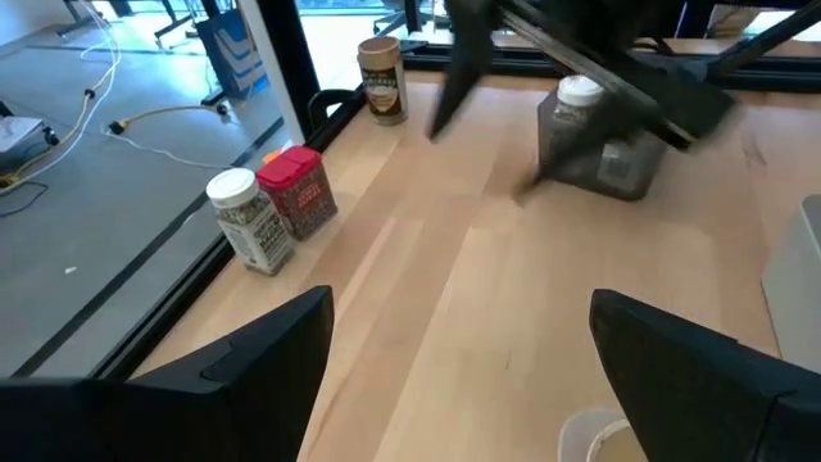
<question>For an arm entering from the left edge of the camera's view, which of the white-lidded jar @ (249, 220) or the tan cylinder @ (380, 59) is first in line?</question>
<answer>the white-lidded jar</answer>
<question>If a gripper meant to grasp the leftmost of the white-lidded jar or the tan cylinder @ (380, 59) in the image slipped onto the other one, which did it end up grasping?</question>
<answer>the tan cylinder</answer>
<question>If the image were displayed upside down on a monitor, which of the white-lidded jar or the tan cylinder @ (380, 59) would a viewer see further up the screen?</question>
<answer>the white-lidded jar</answer>
